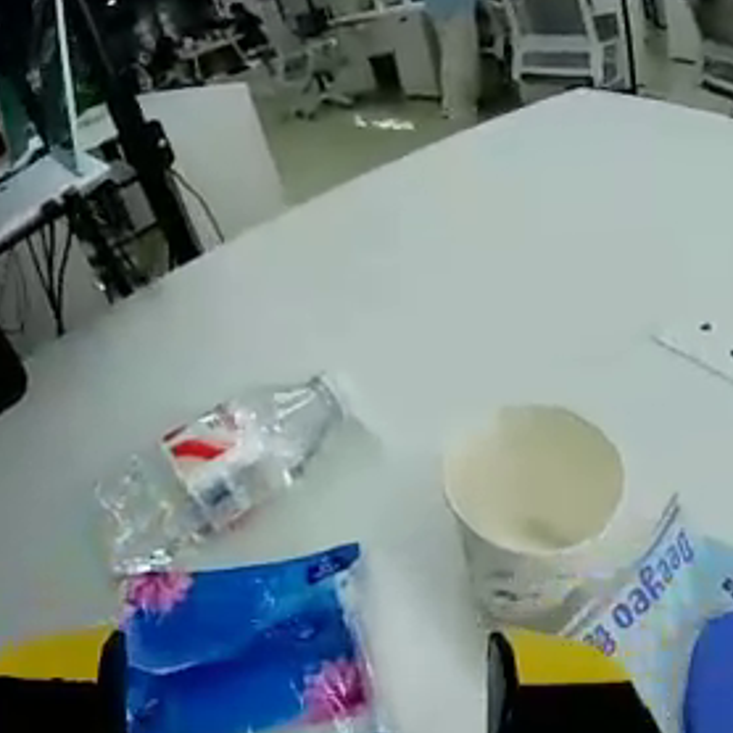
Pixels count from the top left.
In the photo, does the paper cup lie right or left of the bottle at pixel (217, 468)? Answer: right
Someone wants to drag the paper cup to the blue packet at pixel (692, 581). Do they drag it right or left in the picture? Answer: right
Is the bottle under 8.6 centimeters across? Answer: yes
